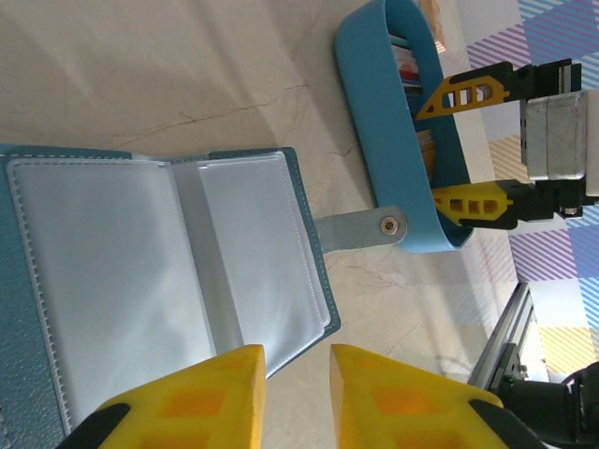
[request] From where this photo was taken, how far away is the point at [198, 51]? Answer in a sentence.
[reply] From the viewpoint of this photo, the point at [198, 51] is 16.8 cm away.
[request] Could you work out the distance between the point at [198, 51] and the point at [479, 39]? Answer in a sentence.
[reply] The distance from the point at [198, 51] to the point at [479, 39] is 64.8 cm.
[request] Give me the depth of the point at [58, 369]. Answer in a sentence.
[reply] The point at [58, 369] lies at roughly 10.7 cm from the camera.
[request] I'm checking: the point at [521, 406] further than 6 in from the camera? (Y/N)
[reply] Y
